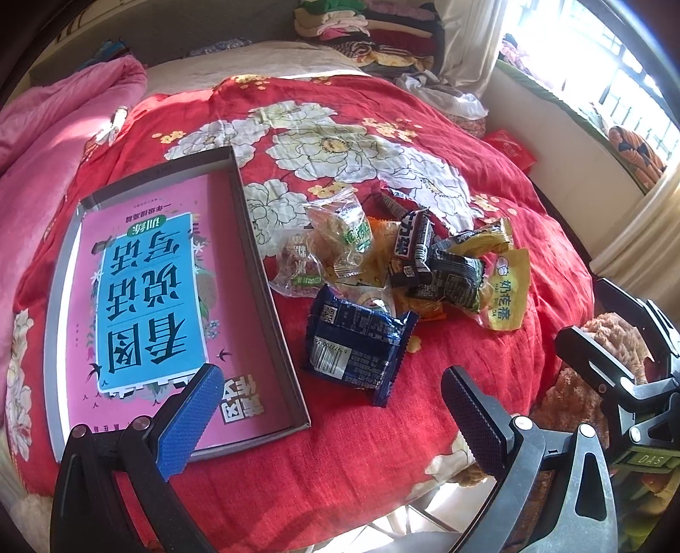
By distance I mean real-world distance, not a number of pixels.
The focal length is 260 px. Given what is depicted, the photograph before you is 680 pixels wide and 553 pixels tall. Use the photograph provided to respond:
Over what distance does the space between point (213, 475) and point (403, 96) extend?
715 millimetres

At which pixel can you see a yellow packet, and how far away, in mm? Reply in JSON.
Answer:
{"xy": [508, 289], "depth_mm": 202}

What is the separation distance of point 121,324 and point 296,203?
20.7 centimetres

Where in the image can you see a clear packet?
(340,230)

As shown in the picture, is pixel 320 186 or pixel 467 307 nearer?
pixel 467 307

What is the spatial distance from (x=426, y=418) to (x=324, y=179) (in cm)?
25.9

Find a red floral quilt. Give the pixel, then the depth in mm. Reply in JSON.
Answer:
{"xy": [383, 426], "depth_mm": 165}

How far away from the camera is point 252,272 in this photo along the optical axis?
21.1 cm

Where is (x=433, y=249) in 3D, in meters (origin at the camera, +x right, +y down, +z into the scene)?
(0.081, -0.034, 0.202)

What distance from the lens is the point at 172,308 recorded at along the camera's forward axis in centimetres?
18.9

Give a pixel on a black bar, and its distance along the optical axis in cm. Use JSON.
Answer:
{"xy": [415, 247], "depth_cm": 19.3}

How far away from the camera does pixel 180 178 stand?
0.256 metres

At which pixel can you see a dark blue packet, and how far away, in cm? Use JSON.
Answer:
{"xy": [357, 345], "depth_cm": 16.4}

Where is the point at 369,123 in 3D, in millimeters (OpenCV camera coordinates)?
(60, -287, 380)

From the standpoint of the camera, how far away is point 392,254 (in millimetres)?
211

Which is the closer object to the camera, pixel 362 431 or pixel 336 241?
pixel 362 431

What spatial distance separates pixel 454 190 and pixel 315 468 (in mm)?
346

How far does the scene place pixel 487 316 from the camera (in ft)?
0.703

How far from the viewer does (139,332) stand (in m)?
0.174

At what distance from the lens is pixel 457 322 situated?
0.214 meters

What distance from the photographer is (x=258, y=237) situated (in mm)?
240

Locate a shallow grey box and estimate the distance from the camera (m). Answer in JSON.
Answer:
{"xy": [251, 255], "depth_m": 0.212}

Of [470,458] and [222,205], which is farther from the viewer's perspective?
[222,205]
